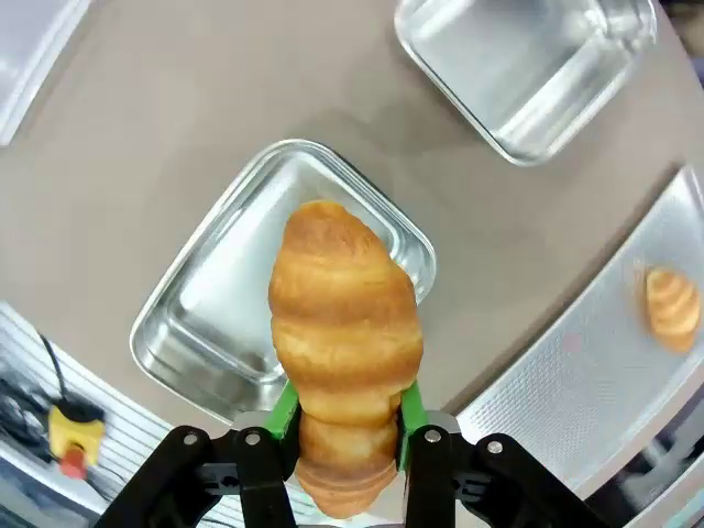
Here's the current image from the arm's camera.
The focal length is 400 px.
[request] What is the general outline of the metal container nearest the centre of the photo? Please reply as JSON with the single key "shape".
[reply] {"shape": "rounded rectangle"}
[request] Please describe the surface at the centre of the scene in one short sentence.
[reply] It is a plain, smooth, beige-grey surface.
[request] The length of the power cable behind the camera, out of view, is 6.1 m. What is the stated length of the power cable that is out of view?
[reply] 6.1 m
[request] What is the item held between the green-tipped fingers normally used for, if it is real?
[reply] Eating as food
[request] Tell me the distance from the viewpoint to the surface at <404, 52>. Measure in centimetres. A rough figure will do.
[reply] Roughly 23cm.
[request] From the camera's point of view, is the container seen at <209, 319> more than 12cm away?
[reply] Yes.
